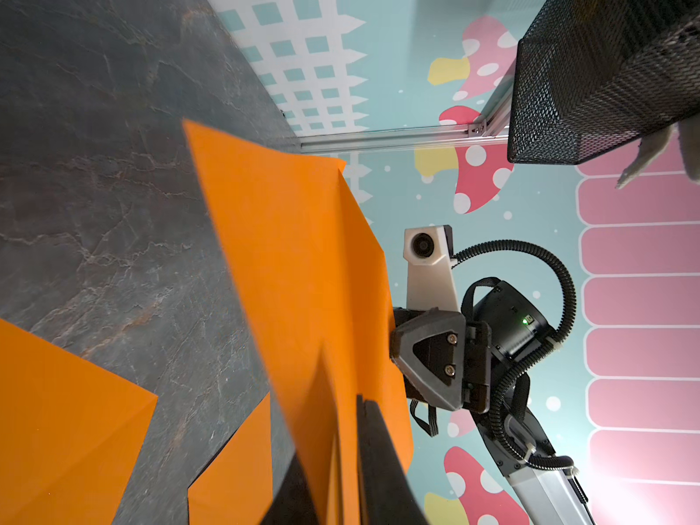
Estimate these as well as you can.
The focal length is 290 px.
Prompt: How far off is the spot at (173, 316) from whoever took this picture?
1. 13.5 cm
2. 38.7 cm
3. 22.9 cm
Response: 3

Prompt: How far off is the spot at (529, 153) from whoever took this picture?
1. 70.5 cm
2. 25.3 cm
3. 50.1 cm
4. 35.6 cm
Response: 4

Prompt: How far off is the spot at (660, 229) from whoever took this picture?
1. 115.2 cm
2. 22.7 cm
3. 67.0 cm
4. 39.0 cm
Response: 3

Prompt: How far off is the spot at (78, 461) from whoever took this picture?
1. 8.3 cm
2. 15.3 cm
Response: 2

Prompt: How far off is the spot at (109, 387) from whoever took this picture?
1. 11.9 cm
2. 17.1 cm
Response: 2

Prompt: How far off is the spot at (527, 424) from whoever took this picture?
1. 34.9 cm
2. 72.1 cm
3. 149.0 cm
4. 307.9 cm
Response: 1

